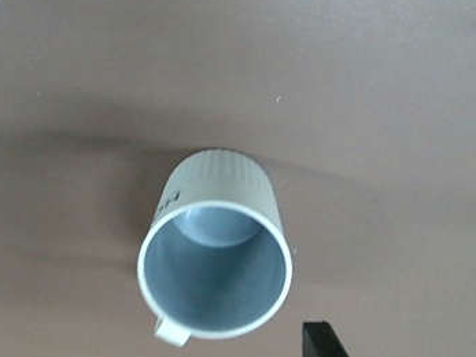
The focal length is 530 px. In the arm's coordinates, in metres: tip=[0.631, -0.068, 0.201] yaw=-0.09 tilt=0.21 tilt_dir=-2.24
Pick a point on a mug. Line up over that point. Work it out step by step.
Mug: at (214, 261)
Going straight down, the gripper lands at: (198, 138)
Gap right in the image ≈ 0.013 m
Gap up in the image ≈ -0.083 m
Image right, in the arm's axes = (cos(yaw), sin(yaw)) = (cos(-0.09), sin(-0.09)) = (0.996, -0.090)
Image up, in the arm's axes = (-sin(yaw), cos(yaw)) = (0.090, 0.996)
Move = gap right × image right + gap up × image up = 0.013 × (0.996, -0.090) + (-0.083) × (0.090, 0.996) = (0.005, -0.084) m
Target = tip + move = (0.631, -0.068) + (0.005, -0.084) = (0.636, -0.152) m
Length of the move = √(0.005² + (-0.084)²) = 0.084 m
Already lined up (within 0.02 m)? 0.084 ≥ 0.02, so no
